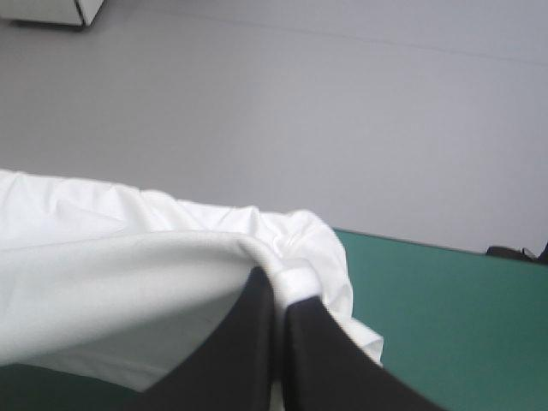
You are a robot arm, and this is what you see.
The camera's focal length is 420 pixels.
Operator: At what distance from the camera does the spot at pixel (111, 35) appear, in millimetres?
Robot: Roughly 2009 millimetres
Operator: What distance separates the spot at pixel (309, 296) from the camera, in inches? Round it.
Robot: Roughly 4 inches
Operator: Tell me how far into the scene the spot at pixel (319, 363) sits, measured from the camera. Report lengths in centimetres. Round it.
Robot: Roughly 7 centimetres
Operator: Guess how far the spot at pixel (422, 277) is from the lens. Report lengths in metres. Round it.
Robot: Roughly 0.47 metres
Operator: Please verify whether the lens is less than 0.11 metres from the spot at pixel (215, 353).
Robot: Yes
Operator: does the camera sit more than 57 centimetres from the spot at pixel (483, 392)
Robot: No
